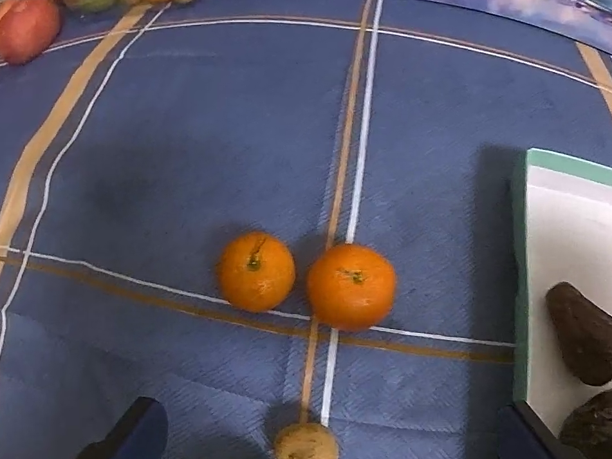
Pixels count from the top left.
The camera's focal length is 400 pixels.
Is the orange @ (351, 286) narrow enough to fit between gripper fingers opened all the way to 7.1 centimetres? -> yes
Given that the wrinkled dark brown fruit @ (591, 338) won't move, must the orange @ (351, 286) go left or right to reach it? -> right
